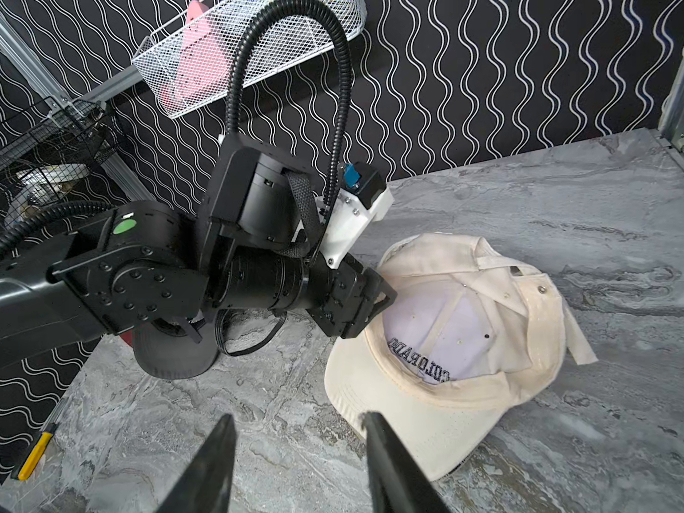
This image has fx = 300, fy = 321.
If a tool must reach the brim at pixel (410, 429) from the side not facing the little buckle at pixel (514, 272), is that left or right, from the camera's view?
left
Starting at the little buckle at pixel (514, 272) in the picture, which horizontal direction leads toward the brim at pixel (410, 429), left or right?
left
